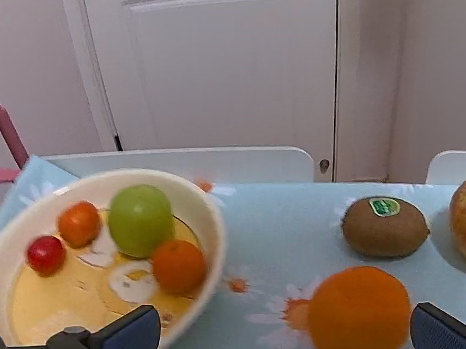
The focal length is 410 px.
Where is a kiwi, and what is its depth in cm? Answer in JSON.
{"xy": [385, 227], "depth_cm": 27.9}
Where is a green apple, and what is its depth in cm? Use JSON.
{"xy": [141, 219], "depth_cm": 27.6}
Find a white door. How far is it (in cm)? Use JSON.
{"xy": [209, 3], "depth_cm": 102.9}
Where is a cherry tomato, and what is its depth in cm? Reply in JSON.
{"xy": [46, 255], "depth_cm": 27.3}
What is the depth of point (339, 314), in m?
0.214
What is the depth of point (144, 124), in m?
1.304
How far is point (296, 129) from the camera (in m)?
1.307
